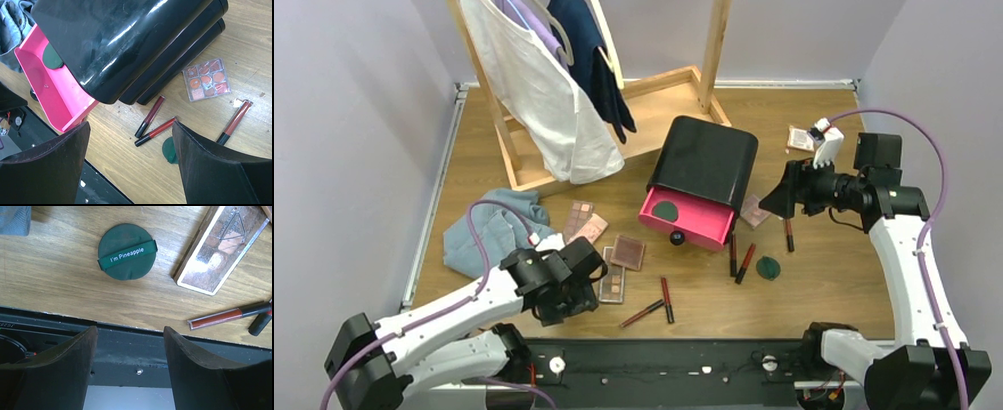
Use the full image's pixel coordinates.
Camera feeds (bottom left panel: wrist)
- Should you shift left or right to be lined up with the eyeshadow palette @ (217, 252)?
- right
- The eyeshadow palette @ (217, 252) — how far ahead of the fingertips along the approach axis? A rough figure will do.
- 6cm
